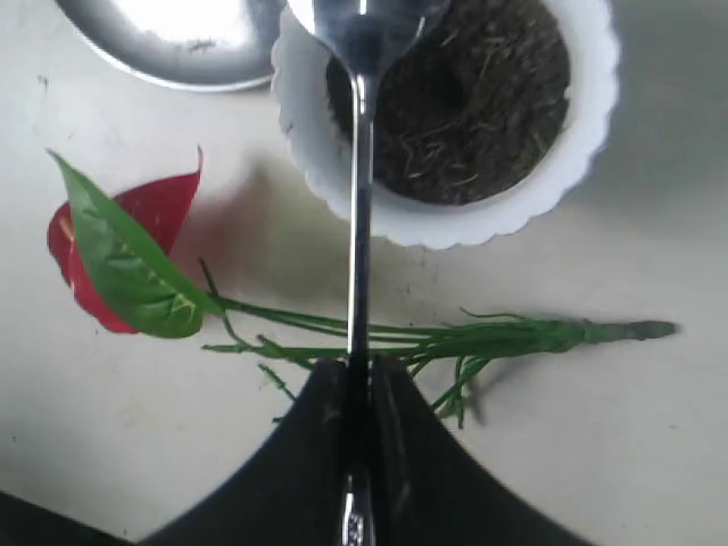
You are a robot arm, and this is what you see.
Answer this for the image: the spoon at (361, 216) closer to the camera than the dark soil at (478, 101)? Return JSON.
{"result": true}
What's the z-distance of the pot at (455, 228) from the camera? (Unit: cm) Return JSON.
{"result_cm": 21.2}
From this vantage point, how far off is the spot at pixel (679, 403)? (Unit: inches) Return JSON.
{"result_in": 10.6}
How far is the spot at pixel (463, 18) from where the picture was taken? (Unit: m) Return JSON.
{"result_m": 0.217}
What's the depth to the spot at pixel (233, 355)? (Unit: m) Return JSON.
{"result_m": 0.350}
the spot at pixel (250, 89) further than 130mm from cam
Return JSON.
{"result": true}
